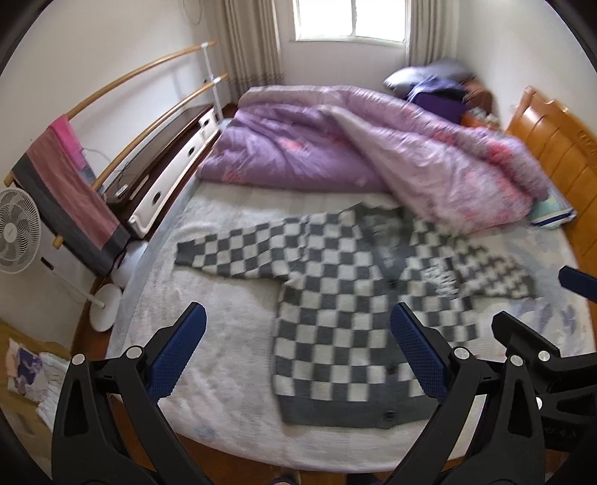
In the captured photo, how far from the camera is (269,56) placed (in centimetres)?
221.0

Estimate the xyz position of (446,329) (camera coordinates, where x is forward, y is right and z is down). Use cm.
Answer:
(49.5, 40.6, 24.3)

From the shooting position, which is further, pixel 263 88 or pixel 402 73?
pixel 402 73

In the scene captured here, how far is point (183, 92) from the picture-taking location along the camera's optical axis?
1929 millimetres

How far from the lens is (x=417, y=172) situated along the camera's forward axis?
0.74m

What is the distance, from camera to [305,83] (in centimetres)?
255.8

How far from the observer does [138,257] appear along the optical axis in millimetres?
1304

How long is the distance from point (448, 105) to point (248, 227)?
2075 mm

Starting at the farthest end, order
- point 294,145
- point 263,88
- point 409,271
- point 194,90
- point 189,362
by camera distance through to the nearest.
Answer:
point 194,90 > point 263,88 > point 294,145 > point 409,271 > point 189,362

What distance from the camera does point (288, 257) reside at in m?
0.67

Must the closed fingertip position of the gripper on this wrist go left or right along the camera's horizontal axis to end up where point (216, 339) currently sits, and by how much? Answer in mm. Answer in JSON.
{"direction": "left", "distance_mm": 219}

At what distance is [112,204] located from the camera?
43.85 inches

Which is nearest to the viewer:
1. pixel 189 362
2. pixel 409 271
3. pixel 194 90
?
pixel 189 362

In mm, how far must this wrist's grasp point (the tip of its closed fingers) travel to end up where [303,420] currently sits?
479

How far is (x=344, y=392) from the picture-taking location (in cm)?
44.7

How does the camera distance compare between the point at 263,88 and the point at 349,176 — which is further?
the point at 263,88

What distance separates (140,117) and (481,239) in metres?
2.51

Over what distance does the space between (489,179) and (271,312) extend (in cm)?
95.0

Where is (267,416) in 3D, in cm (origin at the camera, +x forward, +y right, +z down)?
(42.7, -7.1, 42.4)

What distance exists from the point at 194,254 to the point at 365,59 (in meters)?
3.02

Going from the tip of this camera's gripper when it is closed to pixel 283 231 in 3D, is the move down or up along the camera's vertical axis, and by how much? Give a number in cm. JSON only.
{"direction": "up", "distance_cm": 6.4}

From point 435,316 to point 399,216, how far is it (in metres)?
0.38

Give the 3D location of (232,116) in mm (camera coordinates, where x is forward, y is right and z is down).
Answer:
(2628, -857, -1647)

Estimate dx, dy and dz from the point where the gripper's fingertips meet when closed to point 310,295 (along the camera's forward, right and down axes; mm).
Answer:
(469, 35, 112)

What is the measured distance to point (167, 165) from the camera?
5.004ft

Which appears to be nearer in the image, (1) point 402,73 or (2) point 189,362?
(2) point 189,362

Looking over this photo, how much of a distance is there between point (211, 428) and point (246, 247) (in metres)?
0.56
